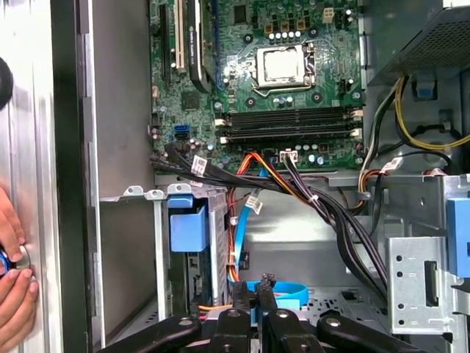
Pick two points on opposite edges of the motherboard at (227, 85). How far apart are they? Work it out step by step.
Actual size ≈ 24.3 cm
Opposite edges: (152, 85), (360, 85)
Size in pixels = 360 − 152 = 208 px
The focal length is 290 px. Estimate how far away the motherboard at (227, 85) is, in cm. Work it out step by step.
Distance from the camera = focal length × actual size / size in pixels = 290 × 24.3 / 208 = 33.9 cm
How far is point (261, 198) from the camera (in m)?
0.354
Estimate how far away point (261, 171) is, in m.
0.298
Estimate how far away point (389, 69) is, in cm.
28.4
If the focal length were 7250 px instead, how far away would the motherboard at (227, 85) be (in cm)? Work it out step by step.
Distance from the camera = focal length × actual size / size in pixels = 7250 × 24.3 / 208 = 847.0 cm
